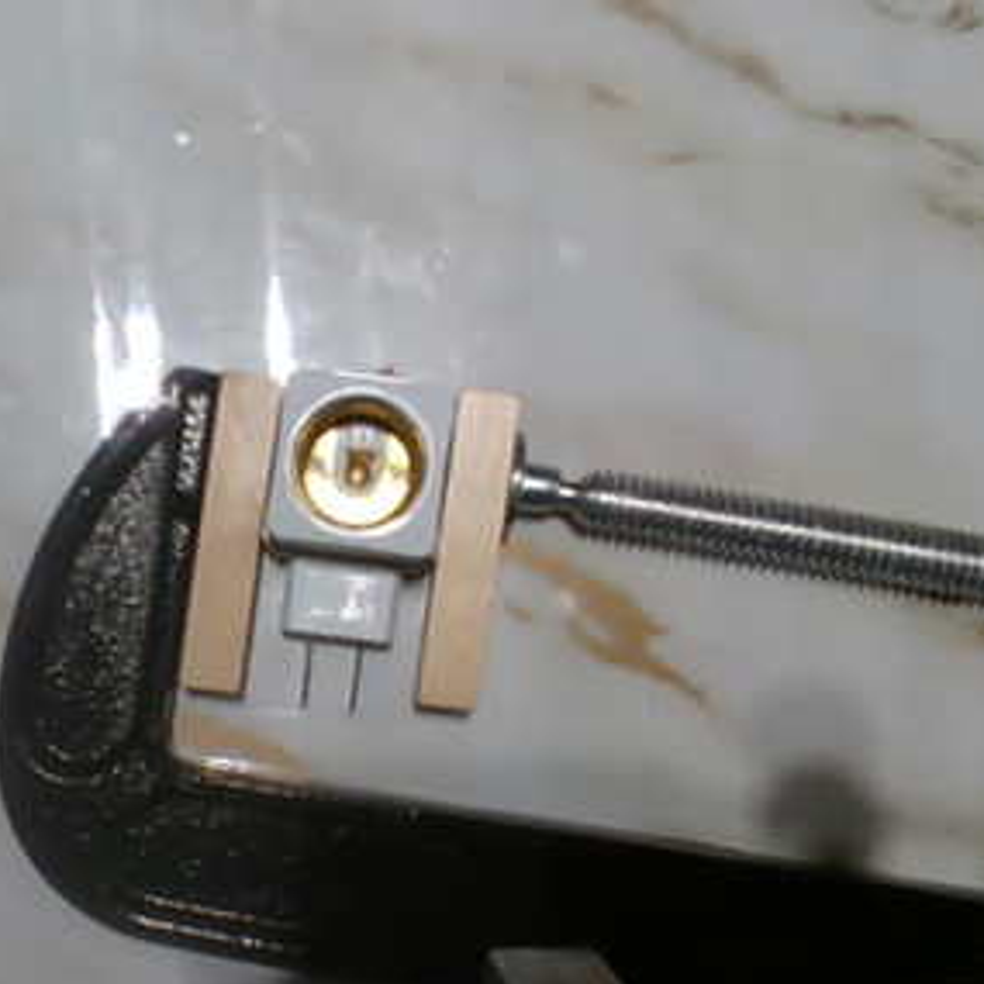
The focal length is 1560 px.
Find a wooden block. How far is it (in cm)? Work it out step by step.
Pixel: (243, 429)
Edge pixels: (211, 690), (250, 375)
Size in pixels = √((250 − 211)² + (690 − 375)²) = 317 px
Physical size ≈ 7.5 cm
Depth = focal length × physical size ÷ size in pixels = 1560 × 7.5 ÷ 317 = 36.9 cm
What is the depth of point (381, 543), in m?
0.357
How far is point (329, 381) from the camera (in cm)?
35.5
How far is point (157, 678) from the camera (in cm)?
37.4
